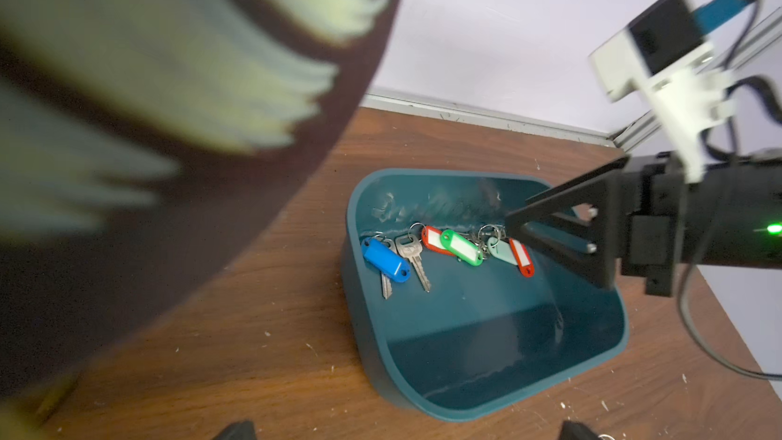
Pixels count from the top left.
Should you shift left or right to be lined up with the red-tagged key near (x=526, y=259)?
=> right
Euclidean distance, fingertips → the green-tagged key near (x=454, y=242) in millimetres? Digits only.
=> 223
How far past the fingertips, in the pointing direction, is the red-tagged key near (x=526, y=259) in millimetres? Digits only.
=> 245
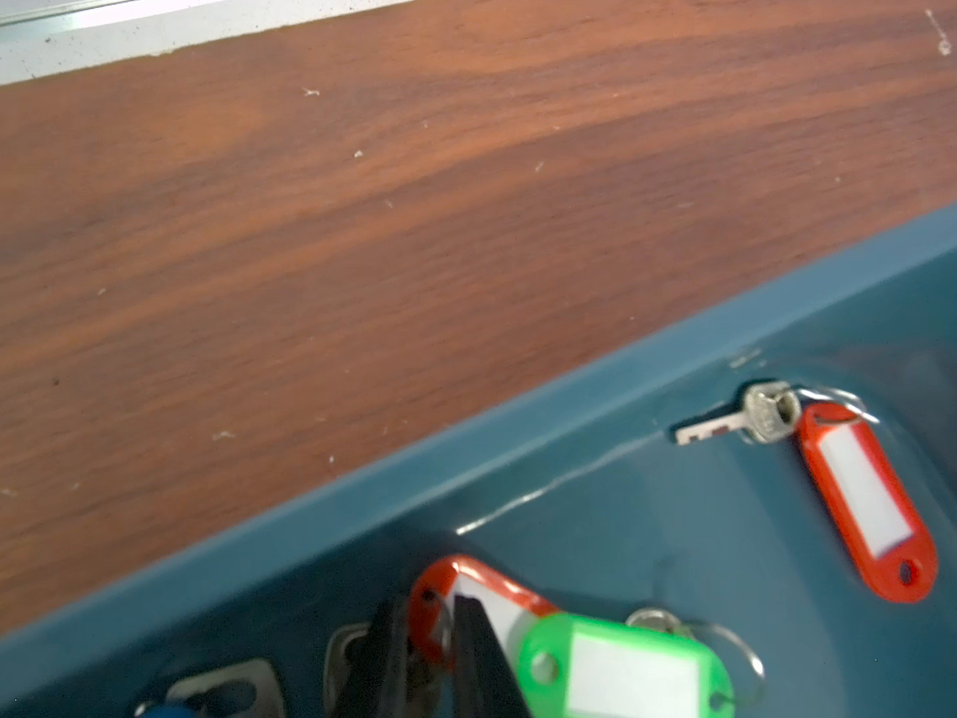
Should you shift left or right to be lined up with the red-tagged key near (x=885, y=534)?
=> right
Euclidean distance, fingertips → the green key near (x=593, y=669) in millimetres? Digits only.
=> 37
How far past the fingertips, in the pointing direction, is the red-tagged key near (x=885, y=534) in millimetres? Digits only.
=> 16
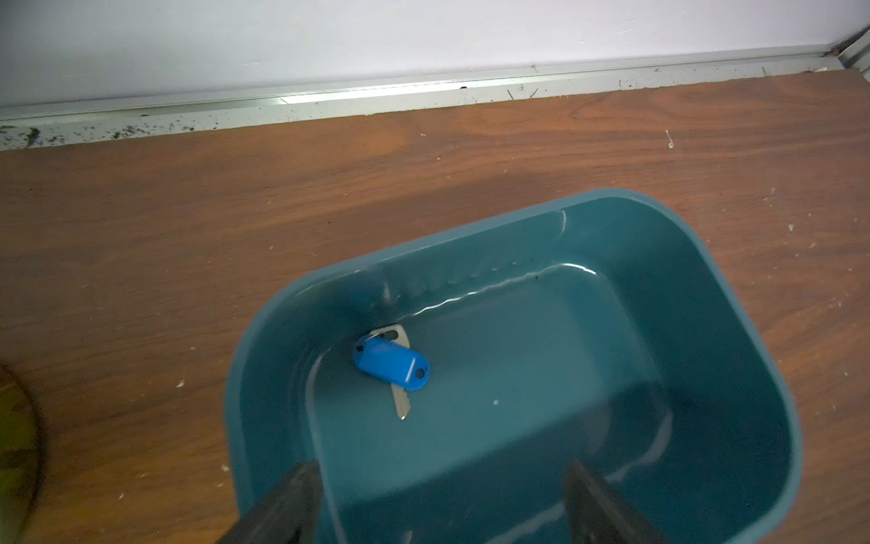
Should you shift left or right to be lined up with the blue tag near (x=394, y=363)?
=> left
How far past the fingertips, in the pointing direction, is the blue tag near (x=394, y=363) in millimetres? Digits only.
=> 82
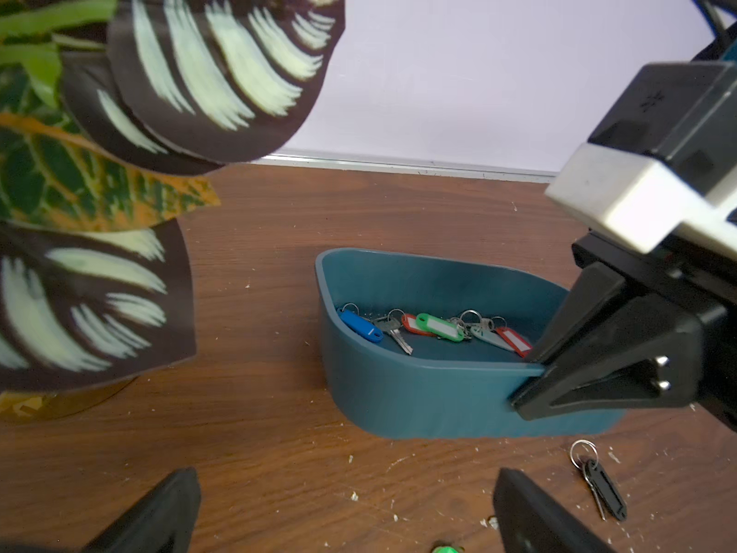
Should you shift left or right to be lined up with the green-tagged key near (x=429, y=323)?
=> right
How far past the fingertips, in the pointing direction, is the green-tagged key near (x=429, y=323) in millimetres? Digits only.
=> 189
